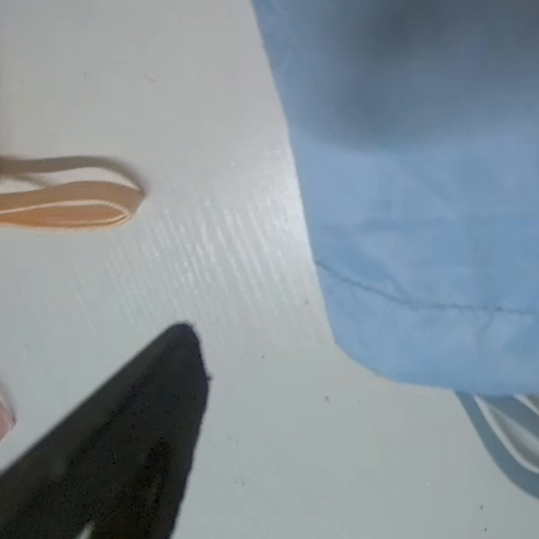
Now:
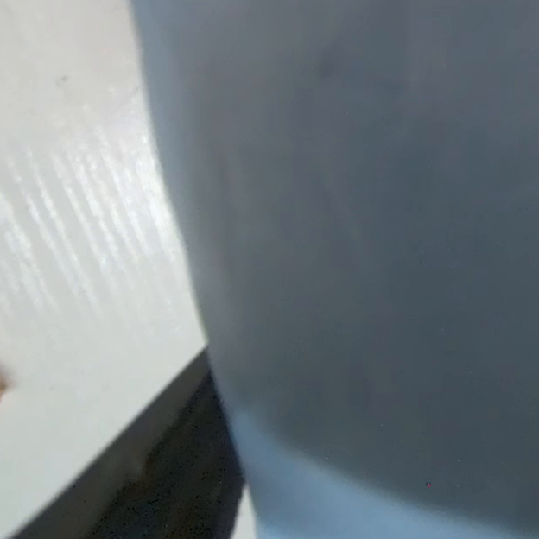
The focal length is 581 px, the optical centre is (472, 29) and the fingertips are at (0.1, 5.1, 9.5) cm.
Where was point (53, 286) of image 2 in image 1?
[175, 108]
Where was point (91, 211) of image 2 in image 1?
[199, 44]
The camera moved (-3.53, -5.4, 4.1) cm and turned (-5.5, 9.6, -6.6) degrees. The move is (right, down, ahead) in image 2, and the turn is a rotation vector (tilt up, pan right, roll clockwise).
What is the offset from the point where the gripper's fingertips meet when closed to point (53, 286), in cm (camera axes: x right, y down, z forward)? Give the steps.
In image 1: (175, 108)
Lens distortion: small
Corrected for the turn = (175, 108) rotated by (5.5, -9.6, 6.6) degrees = (37, 13)
Disparity in y = 13 - 286 = -273 px
Pixels from centre = 13 - 29 = -16 px
Depth = (focal length * move down - pixels from centre * move ahead) / disparity = (581 * (-5.4) - (-16) * 4.1) / (-273) = (-3137.4 - (-65.6)) / (-273) = -3071.8 / (-273) = 11.3 cm
Right of the camera ≈ -8.2 cm
Down from the camera ≈ 4.6 cm
Offset = (right, down, depth) - fingertips = (-8.2, 4.6, 11.3) - (0.1, 5.1, 9.5) = (-8.3, -0.5, 1.8) cm
Is that point where the fingertips would close? no
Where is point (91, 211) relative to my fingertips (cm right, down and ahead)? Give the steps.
In image 1: (199, 44)
Lens distortion: small
Corrected for the turn = (199, 44) rotated by (5.5, -9.6, 6.6) degrees = (71, -54)
Disparity in y = -54 - 211 = -265 px
Pixels from centre = -54 - 29 = -83 px
Depth = (focal length * move down - pixels from centre * move ahead) / disparity = (581 * (-5.4) - (-83) * 4.1) / (-265) = (-3137.4 - (-340.3)) / (-265) = -2797.1 / (-265) = 10.6 cm
Right of the camera ≈ -7.0 cm
Down from the camera ≈ 3.1 cm
Offset = (right, down, depth) - fingertips = (-7.0, 3.1, 10.6) - (0.1, 5.1, 9.5) = (-7.1, -2.0, 1.1) cm
Is that point where the fingertips would close? no
